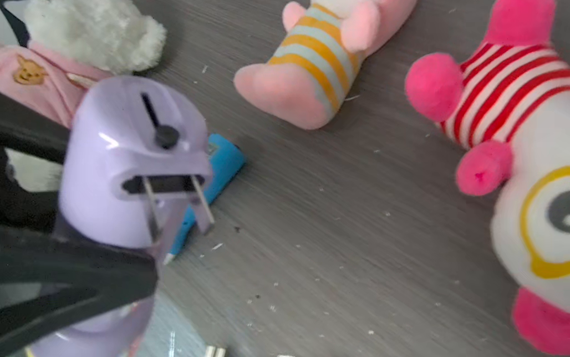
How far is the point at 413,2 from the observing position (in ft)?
1.00

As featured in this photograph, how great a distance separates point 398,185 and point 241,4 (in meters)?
0.31

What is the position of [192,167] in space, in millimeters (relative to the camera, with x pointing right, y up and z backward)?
(-25, 3, -109)

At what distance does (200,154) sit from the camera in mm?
111

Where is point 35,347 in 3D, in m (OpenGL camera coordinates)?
(-0.082, -0.052, -0.133)

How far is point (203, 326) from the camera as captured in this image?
0.32 meters

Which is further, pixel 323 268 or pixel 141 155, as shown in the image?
pixel 323 268

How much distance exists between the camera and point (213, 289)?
32.9 centimetres

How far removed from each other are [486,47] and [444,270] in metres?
0.15

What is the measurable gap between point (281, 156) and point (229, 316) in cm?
13.8

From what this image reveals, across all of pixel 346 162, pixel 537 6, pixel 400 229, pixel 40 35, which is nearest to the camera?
pixel 537 6

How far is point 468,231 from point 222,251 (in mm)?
207

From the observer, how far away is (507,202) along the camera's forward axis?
0.20 metres

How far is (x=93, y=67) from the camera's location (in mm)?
437

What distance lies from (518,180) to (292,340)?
0.617 ft

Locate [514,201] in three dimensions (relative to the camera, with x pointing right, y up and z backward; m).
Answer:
(0.130, -0.012, -0.198)

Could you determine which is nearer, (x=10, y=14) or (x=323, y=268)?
(x=323, y=268)

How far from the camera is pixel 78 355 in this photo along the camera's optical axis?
13.0cm

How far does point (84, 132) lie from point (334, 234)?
22.2 centimetres

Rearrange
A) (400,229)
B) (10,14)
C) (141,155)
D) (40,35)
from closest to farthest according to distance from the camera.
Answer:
(141,155) → (400,229) → (40,35) → (10,14)

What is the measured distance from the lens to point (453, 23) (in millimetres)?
330

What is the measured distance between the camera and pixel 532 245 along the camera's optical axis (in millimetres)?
184

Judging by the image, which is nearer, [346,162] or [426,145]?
[426,145]
